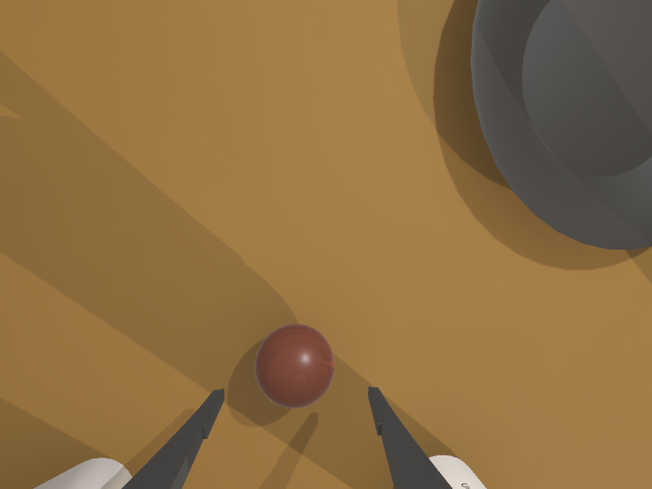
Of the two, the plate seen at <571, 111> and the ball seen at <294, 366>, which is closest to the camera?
The nearer one is the ball.
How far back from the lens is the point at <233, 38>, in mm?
About 173 mm from the camera.
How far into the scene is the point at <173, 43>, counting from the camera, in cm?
I'd say 16.8 cm.
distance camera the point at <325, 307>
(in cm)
Roughly 19.3 cm from the viewpoint.
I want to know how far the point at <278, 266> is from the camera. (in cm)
It's 18.6 cm away.
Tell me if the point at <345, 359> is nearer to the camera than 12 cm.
no
